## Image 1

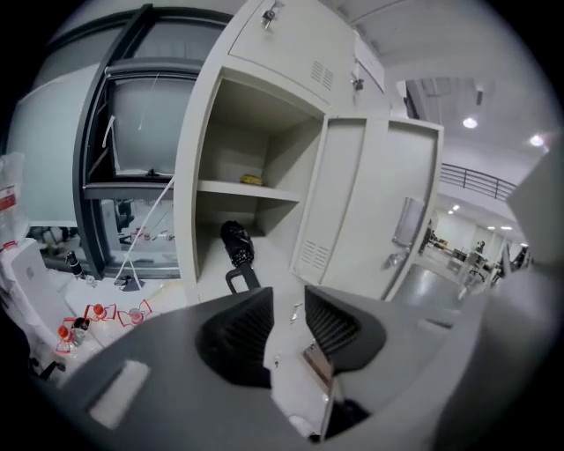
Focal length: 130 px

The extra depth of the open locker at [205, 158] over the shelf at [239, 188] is 0.208 metres.
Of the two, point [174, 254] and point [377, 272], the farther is point [174, 254].
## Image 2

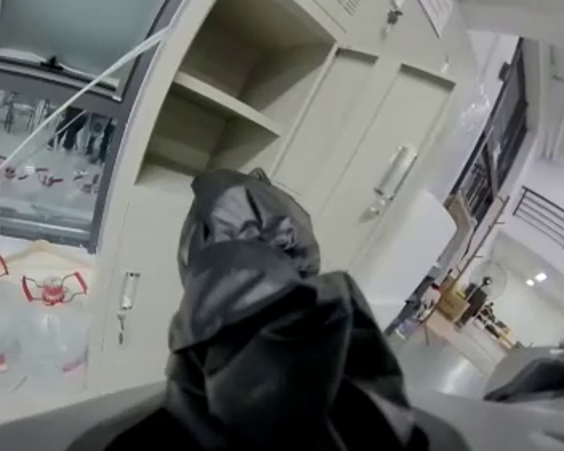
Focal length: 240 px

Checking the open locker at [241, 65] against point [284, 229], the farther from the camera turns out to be the open locker at [241, 65].
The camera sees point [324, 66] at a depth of 0.466 metres.
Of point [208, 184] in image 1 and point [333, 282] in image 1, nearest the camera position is point [208, 184] in image 1.
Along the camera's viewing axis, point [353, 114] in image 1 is 0.221 metres out.
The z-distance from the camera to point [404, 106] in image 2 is 0.396 metres.
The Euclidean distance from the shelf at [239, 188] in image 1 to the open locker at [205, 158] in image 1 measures 0.375 metres.
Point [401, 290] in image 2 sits 1.171 metres from the camera.
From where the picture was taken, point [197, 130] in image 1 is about 0.161 metres away.
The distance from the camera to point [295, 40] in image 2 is 0.543 metres.
